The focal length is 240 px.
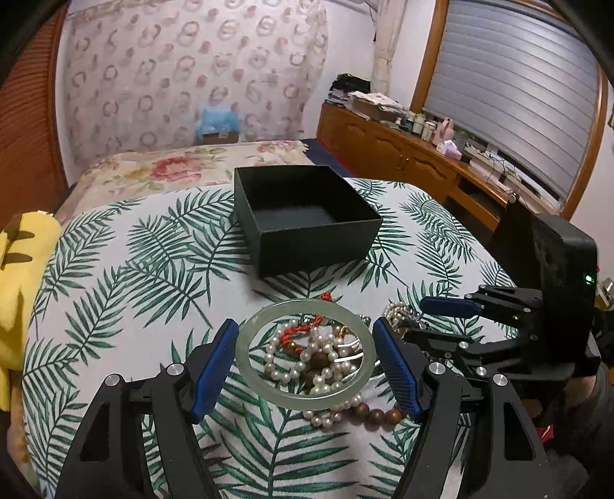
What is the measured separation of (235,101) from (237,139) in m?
0.38

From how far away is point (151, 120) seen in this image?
134.6cm

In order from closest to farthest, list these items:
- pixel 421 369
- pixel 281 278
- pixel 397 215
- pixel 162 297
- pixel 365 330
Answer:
pixel 421 369, pixel 365 330, pixel 162 297, pixel 281 278, pixel 397 215

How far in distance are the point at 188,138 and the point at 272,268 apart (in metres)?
2.02

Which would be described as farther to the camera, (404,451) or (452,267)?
(452,267)

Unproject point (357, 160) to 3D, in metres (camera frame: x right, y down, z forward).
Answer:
(0.413, -0.810, 1.747)

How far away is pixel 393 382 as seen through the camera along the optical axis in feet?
0.27

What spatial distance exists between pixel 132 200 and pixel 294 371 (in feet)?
1.04

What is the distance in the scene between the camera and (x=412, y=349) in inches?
3.42

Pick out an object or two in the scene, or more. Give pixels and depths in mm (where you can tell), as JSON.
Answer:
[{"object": "open black box", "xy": [307, 215], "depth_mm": 304}, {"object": "jade bangle", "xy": [305, 355]}, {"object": "bed", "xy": [161, 169], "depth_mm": 921}]

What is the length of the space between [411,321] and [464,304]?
0.06 metres

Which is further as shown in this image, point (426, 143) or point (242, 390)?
point (426, 143)

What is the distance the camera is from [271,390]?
3.91 inches

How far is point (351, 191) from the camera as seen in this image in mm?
267

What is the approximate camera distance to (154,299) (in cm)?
17.8

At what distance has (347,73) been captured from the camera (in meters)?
1.64

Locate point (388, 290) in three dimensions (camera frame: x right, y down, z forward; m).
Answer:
(0.087, 0.031, 0.238)

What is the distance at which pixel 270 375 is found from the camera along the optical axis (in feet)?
0.51
